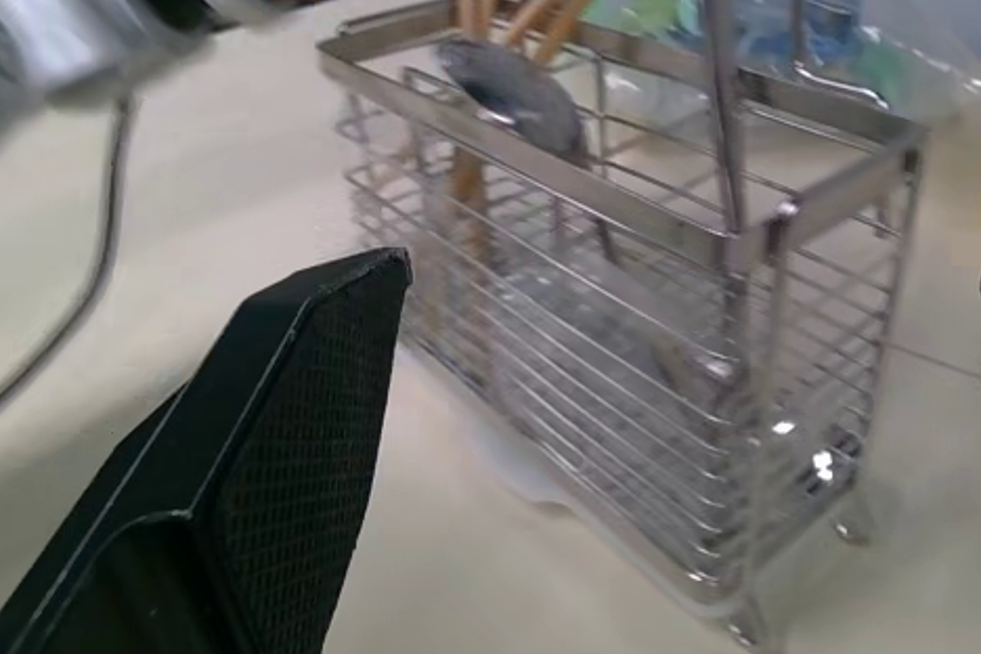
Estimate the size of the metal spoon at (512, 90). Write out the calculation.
True span ≈ 4.6 cm
Edge pixels: (441, 47), (586, 135)
Span in pixels = √((586 - 441)² + (135 - 47)²) = 170 px
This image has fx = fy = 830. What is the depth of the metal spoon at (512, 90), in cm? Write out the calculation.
Depth = focal length × true span / span in pixels = 830 × 4.6 / 170 = 22.5 cm
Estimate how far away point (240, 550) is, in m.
0.060
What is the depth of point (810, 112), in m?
0.230
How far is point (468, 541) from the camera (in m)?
0.279
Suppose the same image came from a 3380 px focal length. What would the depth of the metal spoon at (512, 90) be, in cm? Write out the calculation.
Depth = focal length × true span / span in pixels = 3380 × 4.6 / 170 = 91.5 cm
